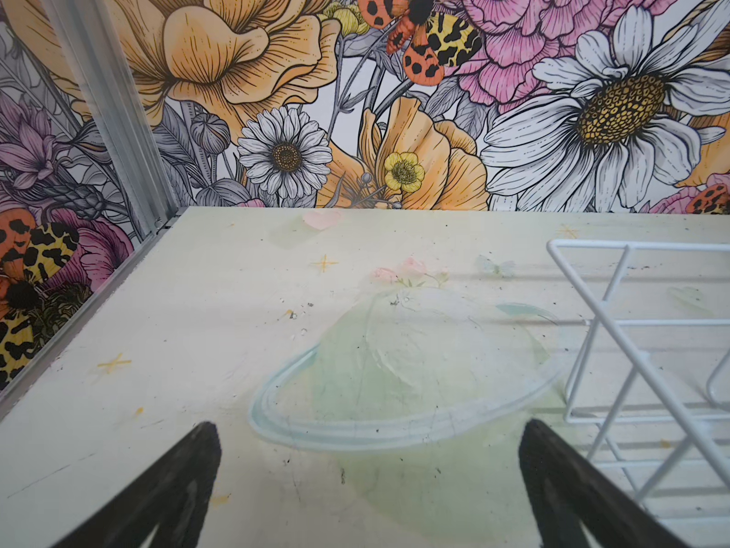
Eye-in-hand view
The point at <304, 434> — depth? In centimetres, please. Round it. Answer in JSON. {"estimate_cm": 21}
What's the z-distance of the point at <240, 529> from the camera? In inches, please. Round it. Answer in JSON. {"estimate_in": 7}
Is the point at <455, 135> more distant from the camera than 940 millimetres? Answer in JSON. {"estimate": false}
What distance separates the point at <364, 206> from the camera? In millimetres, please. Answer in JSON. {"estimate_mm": 478}
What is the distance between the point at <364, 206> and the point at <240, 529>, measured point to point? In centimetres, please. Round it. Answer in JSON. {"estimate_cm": 39}
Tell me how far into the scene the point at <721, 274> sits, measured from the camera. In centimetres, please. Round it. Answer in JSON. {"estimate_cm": 35}
